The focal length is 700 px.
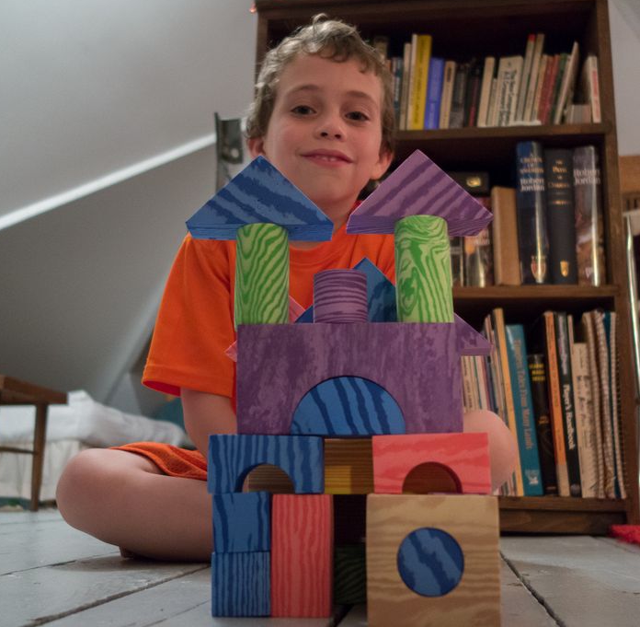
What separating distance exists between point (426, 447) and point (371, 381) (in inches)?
2.8

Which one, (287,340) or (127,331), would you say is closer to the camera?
(287,340)

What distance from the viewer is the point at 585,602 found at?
64 cm

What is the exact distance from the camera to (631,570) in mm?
879

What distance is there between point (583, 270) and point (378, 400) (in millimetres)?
1099

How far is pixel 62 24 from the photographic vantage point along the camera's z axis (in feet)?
7.61

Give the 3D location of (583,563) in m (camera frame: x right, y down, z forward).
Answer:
(0.36, 0.34, 0.97)

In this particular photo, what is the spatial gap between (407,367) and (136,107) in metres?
2.65

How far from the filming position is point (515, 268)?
1556mm

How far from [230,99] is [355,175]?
2471 millimetres

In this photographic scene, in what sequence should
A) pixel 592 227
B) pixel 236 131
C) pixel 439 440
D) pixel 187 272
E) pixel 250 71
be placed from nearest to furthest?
pixel 439 440 < pixel 187 272 < pixel 592 227 < pixel 236 131 < pixel 250 71

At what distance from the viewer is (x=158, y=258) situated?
3.80m

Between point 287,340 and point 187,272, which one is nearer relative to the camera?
point 287,340

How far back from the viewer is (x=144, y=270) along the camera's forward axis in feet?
12.3

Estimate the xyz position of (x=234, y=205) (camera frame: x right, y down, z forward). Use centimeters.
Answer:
(-8, -10, 64)

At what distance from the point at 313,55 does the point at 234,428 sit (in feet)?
1.93

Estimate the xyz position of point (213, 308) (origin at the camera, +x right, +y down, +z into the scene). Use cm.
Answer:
(-16, -1, 105)

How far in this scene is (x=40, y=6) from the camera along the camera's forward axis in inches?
88.1

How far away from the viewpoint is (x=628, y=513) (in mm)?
1427

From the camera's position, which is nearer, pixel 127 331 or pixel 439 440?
pixel 439 440

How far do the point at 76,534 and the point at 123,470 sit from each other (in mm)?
561

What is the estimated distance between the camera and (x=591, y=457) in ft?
4.78

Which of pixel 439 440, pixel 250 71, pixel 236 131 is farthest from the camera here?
pixel 250 71
